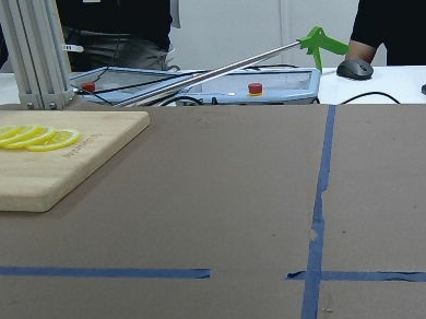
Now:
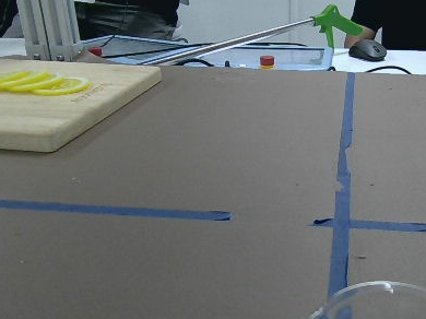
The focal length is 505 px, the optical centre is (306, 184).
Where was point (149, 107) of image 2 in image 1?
[137, 156]
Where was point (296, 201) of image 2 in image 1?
[272, 253]
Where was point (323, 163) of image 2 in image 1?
[300, 209]
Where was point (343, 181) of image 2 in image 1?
[317, 229]
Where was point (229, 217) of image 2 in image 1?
[209, 275]
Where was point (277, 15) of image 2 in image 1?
[269, 32]
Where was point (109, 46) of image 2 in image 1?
[103, 80]
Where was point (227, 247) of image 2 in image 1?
[206, 306]
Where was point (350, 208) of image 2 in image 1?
[322, 258]
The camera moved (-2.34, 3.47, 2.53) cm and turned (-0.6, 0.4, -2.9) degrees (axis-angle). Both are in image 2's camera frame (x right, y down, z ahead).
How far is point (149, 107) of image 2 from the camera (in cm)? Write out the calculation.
In image 1: (137, 156)
Lens distortion: small
Corrected for the turn = (137, 156) rotated by (0.6, -0.4, 2.9) degrees = (135, 142)
Shift in y = 142 - 107 = 35 px
Pixels from centre = 142 - 184 = -42 px
Depth = (focal length · move down - pixels from centre · move ahead) / shift = (505 · 3.47 - (-42) · 2.53) / 35 = (1752.35 - (-106.26)) / 35 = 1858.61 / 35 = 53.1 cm
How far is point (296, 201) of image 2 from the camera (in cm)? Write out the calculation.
In image 1: (272, 253)
Lens distortion: small
Corrected for the turn = (272, 253) rotated by (0.6, -0.4, 2.9) degrees = (265, 246)
Shift in y = 246 - 201 = 45 px
Pixels from centre = 246 - 184 = 62 px
Depth = (focal length · move down - pixels from centre · move ahead) / shift = (505 · 3.47 - 62 · 2.53) / 45 = (1752.35 - 156.86) / 45 = 1595.49 / 45 = 35.5 cm
